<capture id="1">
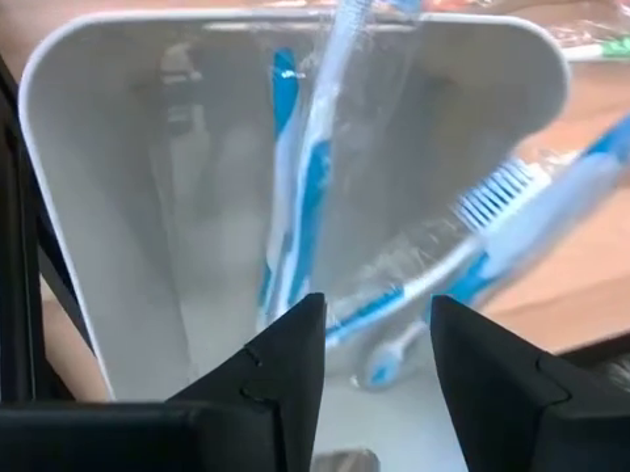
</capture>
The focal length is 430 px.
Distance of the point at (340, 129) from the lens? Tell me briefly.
11.4 cm.
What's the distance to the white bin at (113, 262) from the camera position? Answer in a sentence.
I'd say 14.4 cm.
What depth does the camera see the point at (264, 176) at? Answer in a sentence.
Its depth is about 19.7 cm.
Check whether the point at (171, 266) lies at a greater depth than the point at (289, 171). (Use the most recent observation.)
yep
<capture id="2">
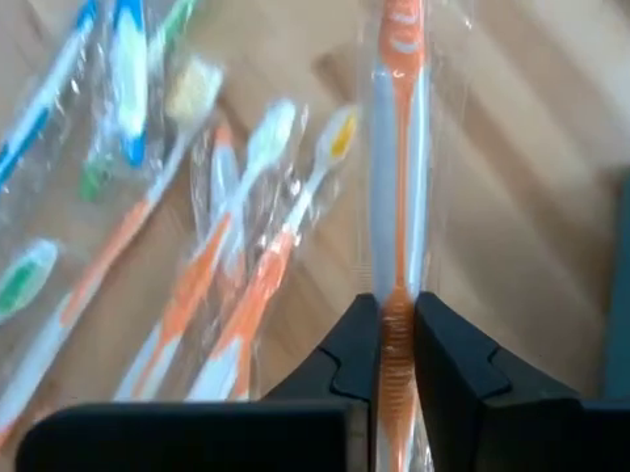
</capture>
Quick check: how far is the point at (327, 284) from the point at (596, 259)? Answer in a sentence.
I get 13.1 cm.
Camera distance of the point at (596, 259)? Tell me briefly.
Maybe 19.2 cm.
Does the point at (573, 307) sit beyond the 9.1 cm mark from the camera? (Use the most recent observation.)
yep
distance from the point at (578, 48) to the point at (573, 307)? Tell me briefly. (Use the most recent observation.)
About 13.5 cm apart.
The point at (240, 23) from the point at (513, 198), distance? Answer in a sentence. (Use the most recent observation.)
My estimate is 15.8 cm.
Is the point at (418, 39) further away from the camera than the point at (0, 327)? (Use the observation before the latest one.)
nope
